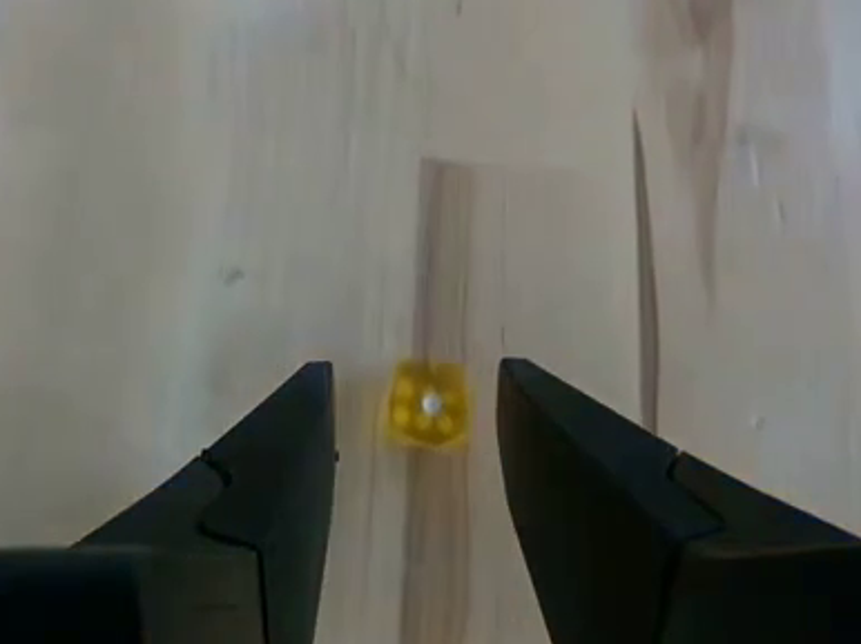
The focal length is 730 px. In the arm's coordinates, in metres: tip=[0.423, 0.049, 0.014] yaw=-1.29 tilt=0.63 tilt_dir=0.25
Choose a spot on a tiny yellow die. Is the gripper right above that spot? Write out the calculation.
Tiny yellow die: pixel (427, 406)
Where the gripper would land: (421, 418)
Gap right in the image ≈ 0.002 m
Gap up in the image ≈ 0.002 m
Image right, in the arm's axes = (cos(yaw), sin(yaw)) = (cos(-1.29), sin(-1.29)) = (0.277, -0.961)
Image up, in the arm's axes = (-sin(yaw), cos(yaw)) = (0.961, 0.277)
Move = gap right × image right + gap up × image up = 0.002 × (0.277, -0.961) + 0.002 × (0.961, 0.277) = (0.002, -0.001) m
New position = tip + move = (0.423, 0.049) + (0.002, -0.001) = (0.425, 0.048) m
Distance to move = √(0.002² + (-0.001)²) = 0.002 m
Lined up (within 0.02 m)? 0.002 < 0.02, so yes
